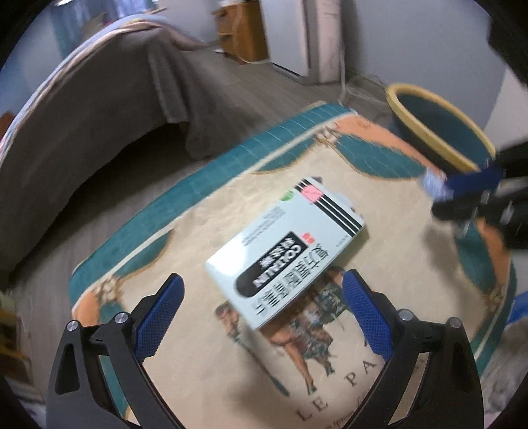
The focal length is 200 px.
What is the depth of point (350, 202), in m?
0.189
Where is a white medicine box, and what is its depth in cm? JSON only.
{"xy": [287, 247], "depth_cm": 15.6}
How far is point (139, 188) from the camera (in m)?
0.581
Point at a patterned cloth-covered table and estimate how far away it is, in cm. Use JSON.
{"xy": [389, 172], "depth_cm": 19.6}
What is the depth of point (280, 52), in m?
0.809
